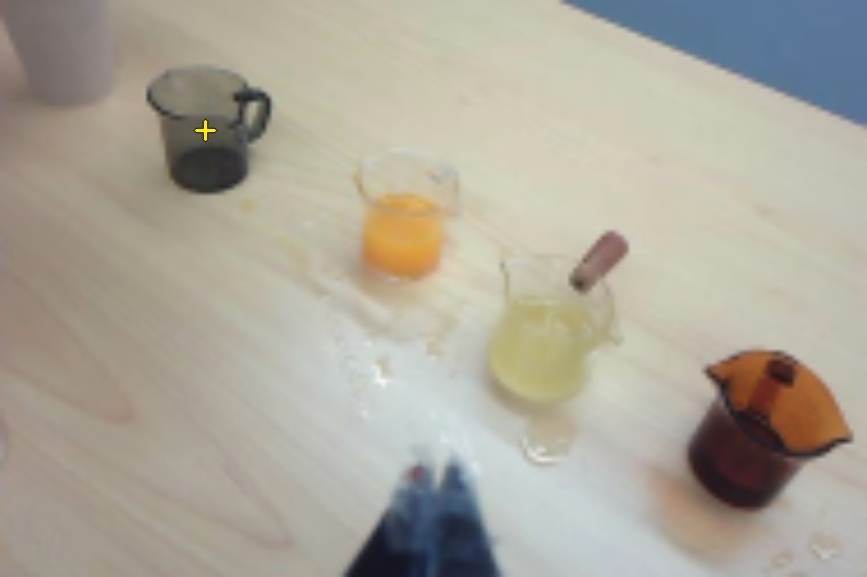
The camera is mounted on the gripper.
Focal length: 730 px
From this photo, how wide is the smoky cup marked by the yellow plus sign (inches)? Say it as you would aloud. three inches
